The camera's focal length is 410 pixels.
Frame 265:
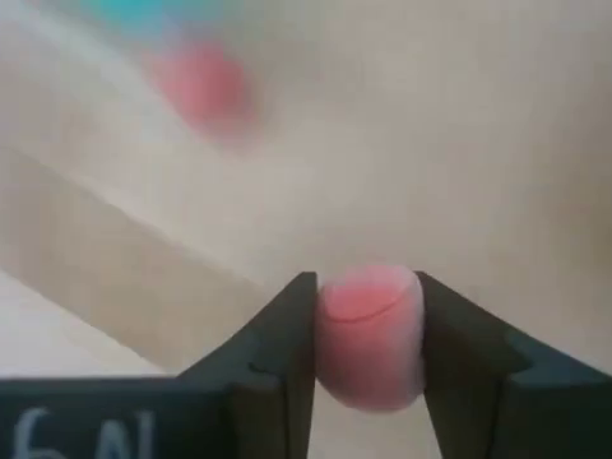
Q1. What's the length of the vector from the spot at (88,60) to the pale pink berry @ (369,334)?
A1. 18.1 cm.

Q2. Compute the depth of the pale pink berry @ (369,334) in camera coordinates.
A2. 8.2 cm.

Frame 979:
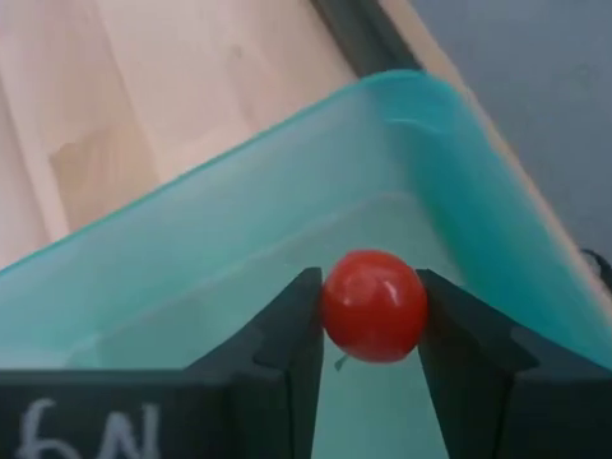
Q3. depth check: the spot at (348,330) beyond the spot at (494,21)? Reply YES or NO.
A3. NO.

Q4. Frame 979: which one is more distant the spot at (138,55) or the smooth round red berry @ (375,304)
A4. The spot at (138,55).

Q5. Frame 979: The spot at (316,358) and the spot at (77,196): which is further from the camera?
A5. The spot at (77,196).

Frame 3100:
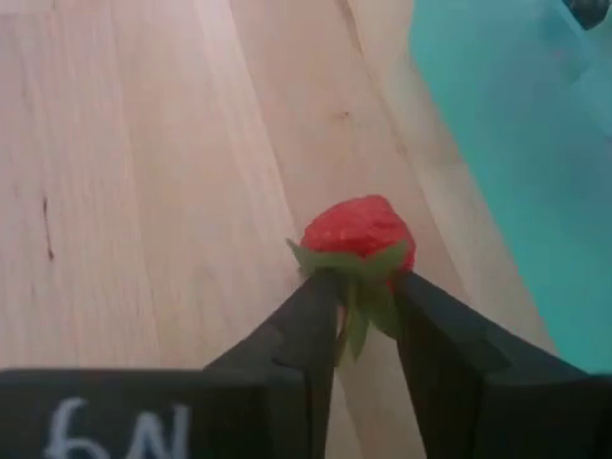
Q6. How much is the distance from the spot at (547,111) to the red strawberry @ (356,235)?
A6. 5.9 cm.

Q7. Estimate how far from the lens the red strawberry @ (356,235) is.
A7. 10.7 cm.

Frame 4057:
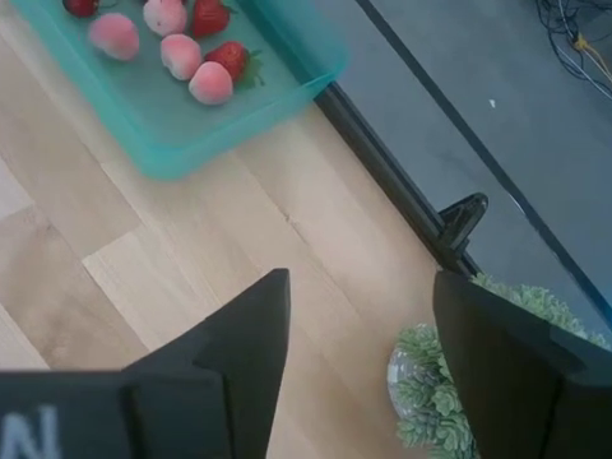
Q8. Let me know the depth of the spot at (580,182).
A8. 192.9 cm.

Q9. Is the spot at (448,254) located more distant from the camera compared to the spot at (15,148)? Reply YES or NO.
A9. YES.

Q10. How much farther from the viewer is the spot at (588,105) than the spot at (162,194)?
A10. 184.9 cm.

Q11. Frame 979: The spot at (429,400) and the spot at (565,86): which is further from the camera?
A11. The spot at (565,86).

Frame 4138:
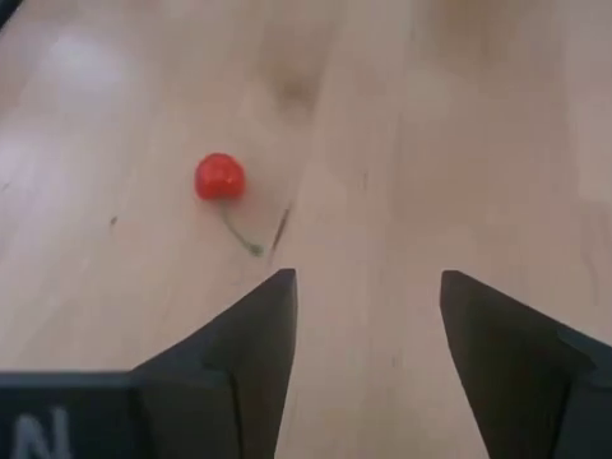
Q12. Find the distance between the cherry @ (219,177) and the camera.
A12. 21.0 cm.

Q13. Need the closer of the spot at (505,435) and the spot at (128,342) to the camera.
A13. The spot at (505,435).

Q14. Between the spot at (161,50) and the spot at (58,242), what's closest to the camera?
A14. The spot at (58,242).

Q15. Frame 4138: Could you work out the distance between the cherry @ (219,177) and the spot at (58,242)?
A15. 9.2 cm.

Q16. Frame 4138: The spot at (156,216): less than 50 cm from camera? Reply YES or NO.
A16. YES.

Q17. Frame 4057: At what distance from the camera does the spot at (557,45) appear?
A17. 224.1 cm.

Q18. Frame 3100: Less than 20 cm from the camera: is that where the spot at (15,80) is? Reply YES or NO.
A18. YES.

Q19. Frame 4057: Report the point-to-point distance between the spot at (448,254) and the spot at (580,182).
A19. 197.4 cm.

